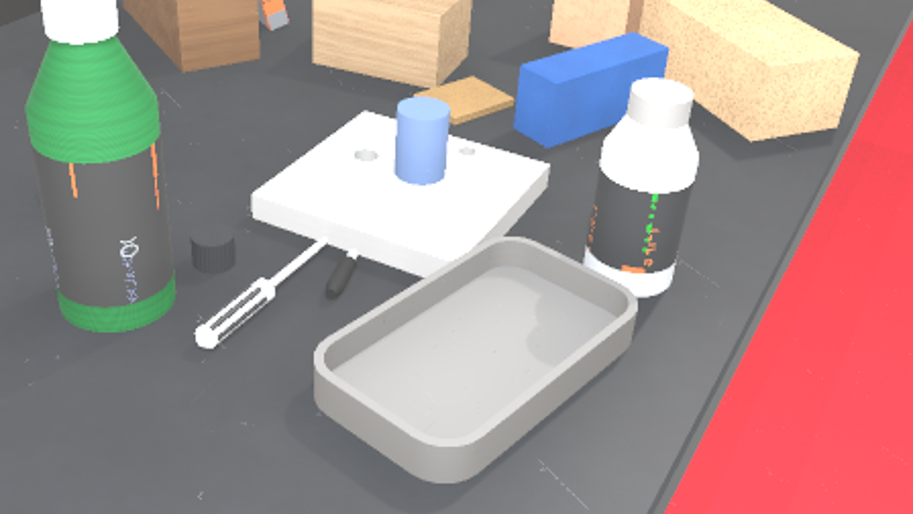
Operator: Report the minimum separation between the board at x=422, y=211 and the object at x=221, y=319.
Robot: 5 mm
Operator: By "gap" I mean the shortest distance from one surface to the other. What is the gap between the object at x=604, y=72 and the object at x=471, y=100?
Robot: 25 mm
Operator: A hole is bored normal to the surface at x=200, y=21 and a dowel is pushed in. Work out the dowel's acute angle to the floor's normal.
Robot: 90°
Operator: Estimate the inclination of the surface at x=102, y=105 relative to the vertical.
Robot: 26°
